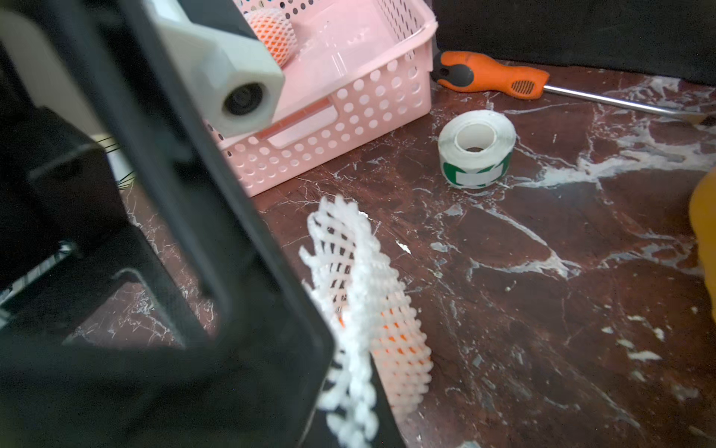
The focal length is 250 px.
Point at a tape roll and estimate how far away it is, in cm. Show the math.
Pixel: (476, 140)
Edge pixels: (477, 110), (477, 188)
Size in pixels = 188 - 110 = 78 px
Real size ≈ 5.9 cm
Depth = focal length × real size / size in pixels = 250 × 5.9 / 78 = 18.9 cm
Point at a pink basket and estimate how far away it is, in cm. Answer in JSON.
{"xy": [356, 87], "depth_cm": 20.2}
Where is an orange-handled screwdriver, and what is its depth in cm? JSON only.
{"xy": [463, 70], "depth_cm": 23.1}
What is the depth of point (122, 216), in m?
0.105
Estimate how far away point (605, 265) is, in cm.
15.6
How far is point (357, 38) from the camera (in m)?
0.356
